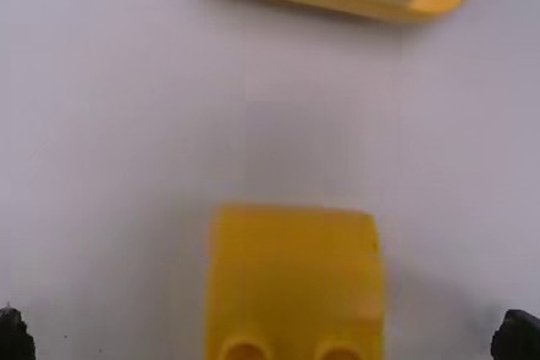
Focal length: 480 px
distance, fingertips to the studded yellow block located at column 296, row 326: 1.7 centimeters
